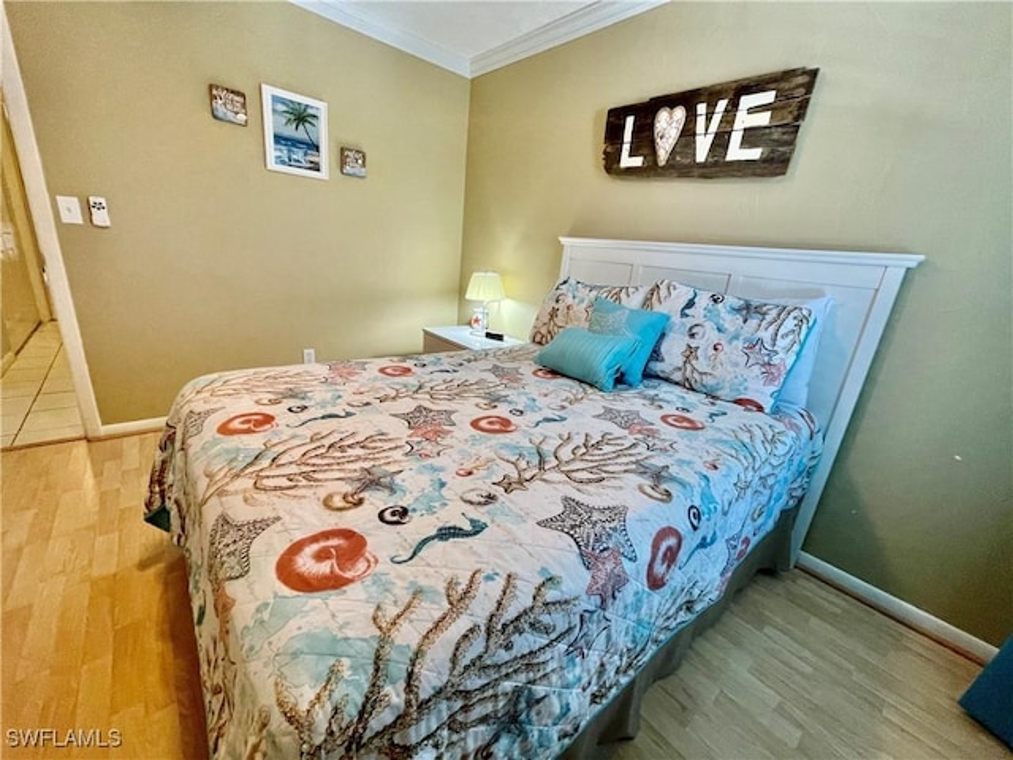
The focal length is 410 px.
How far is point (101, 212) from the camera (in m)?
1.981
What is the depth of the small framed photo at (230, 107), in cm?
217.4
